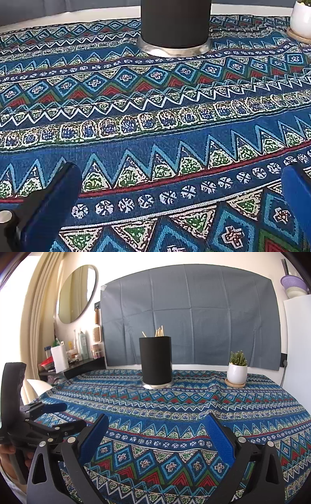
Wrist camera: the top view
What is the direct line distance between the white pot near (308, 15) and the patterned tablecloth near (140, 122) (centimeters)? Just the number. 39.9
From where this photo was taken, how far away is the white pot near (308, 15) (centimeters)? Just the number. 37.7
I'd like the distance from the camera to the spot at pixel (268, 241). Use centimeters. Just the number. 13.2
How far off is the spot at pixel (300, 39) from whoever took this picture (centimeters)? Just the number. 40.8
